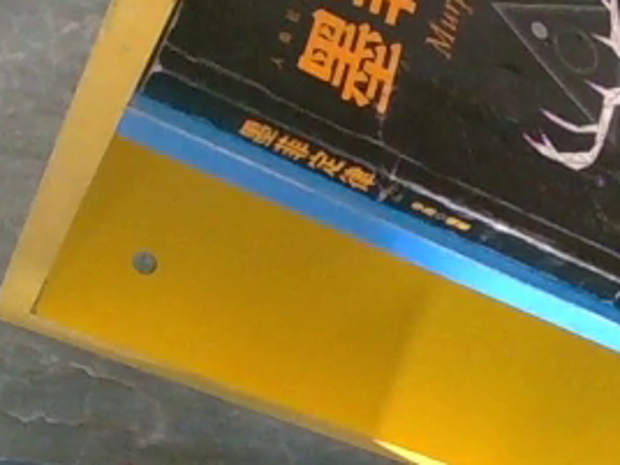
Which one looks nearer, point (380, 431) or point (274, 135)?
point (274, 135)

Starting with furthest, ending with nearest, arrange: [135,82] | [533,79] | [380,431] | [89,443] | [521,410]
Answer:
[521,410]
[380,431]
[89,443]
[533,79]
[135,82]

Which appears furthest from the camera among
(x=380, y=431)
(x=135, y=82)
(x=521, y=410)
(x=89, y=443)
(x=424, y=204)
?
(x=521, y=410)

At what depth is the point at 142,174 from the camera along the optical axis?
0.38 metres

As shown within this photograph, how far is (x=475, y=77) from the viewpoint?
258mm

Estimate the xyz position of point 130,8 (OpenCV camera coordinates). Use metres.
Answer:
(-0.038, -0.049, 0.198)

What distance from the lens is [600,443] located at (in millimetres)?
411

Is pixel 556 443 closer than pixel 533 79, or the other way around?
pixel 533 79

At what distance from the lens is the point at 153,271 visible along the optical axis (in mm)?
359

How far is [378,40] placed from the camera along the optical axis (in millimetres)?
249

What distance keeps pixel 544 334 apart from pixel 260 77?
0.807 feet

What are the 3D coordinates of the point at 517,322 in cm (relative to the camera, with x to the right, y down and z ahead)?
(9.7, 4.2, 42.1)

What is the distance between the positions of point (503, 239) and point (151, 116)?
0.10 meters

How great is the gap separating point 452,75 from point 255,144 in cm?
6.2

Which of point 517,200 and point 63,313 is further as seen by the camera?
point 63,313

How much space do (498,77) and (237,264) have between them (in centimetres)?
15.3

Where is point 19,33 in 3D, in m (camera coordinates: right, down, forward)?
(-0.123, -0.085, 0.396)

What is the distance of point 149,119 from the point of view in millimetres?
229

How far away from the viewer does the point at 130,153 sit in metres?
0.38

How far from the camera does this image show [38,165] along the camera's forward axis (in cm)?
37.2

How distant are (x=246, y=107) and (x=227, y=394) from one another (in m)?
0.16

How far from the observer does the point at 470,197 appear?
0.24 meters

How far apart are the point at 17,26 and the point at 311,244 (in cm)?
15.7
